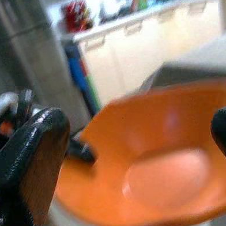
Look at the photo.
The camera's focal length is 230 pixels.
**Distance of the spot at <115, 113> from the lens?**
Somewhere near 32.4cm.

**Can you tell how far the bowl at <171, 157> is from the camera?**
It's 28.5cm away.

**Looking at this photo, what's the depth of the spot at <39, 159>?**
7.3cm.

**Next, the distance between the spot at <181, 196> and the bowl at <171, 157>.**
roughly 5.6cm

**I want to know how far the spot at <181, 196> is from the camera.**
Around 23.8cm.

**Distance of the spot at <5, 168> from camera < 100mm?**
Yes

